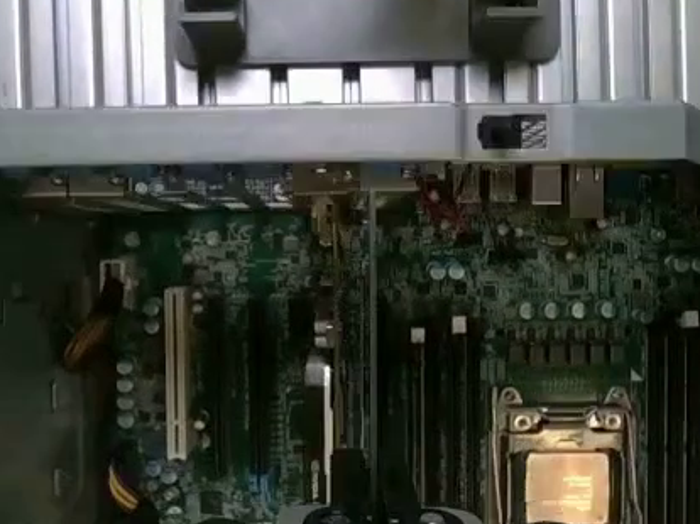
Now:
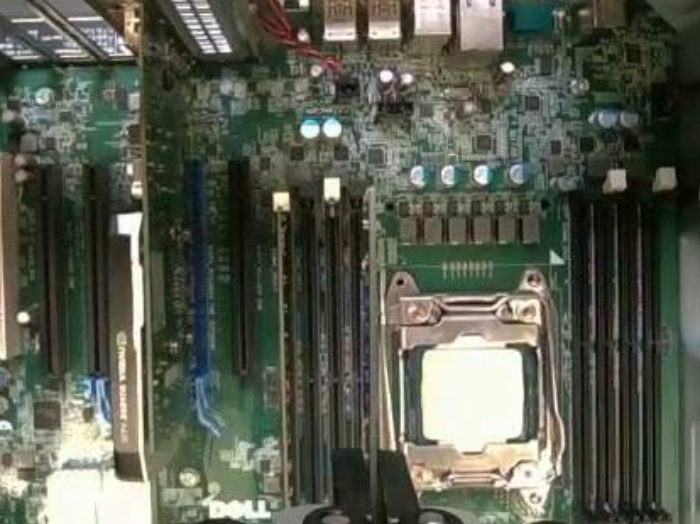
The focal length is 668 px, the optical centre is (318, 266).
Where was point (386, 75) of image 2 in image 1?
[502, 229]
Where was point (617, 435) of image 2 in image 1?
[685, 522]
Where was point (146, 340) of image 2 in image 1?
[335, 467]
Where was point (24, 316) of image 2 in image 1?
[200, 424]
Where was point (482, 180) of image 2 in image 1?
[578, 314]
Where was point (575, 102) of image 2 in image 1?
[654, 247]
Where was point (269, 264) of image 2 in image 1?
[399, 379]
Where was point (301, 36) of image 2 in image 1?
[433, 195]
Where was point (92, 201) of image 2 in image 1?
[256, 329]
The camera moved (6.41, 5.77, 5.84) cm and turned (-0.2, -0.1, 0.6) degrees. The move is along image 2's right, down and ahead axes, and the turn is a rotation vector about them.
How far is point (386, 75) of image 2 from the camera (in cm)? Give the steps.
Same point in image 1: (502, 229)
Lens distortion: small
With the camera's turn undone = (502, 229) rotated by (0.2, 0.1, -0.6) degrees = (503, 225)
Parallax in y = 225 − 75 = 150 px
Pixels from centre = 225 − 266 = -41 px
Depth = (focal length × move down − pixels from centre × move ahead) / parallax = (668 × 5.77 − (-41) × 5.84) / 150 = (3854.36 − (-239.44)) / 150 = 4093.8 / 150 = 27.3 cm
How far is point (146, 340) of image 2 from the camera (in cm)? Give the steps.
Same point in image 1: (335, 467)
Lens distortion: small
With the camera's turn undone = (335, 467) rotated by (0.2, 0.1, -0.6) degrees = (338, 464)
Parallax in x = 338 − 146 = 192 px
Pixels from centre = 338 − 318 = 20 px
Depth = (focal length × move right − pixels from centre × move ahead) / parallax = (668 × 6.41 − 20 × 5.84) / 192 = (4281.88 − 116.8) / 192 = 4165.08 / 192 = 21.7 cm
